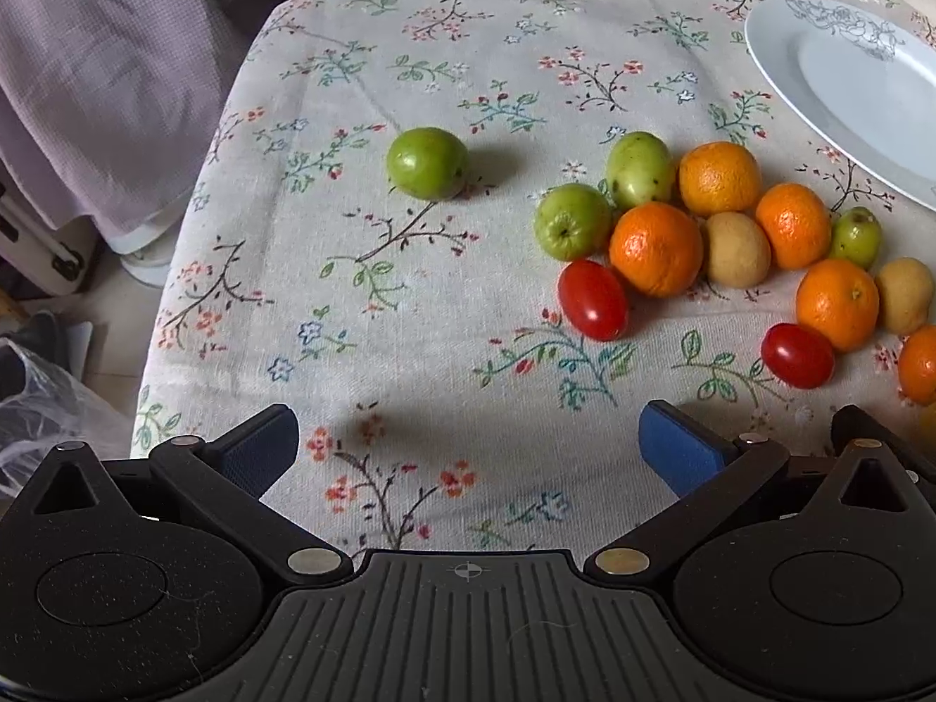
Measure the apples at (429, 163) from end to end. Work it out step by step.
Actual size ≈ 3.2 cm
Endpoints: (385, 158), (467, 168)
Size in pixels = √((467 − 385)² + (168 − 158)²) = 83 px
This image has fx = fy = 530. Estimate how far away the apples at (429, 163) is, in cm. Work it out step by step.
Distance = focal length × actual size / size in pixels = 530 × 3.2 / 83 = 20.4 cm
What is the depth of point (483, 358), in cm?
16.9
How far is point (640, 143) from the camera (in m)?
0.187
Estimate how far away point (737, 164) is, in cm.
17.1
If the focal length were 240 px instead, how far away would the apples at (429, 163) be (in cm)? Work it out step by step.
Distance = focal length × actual size / size in pixels = 240 × 3.2 / 83 = 9.3 cm
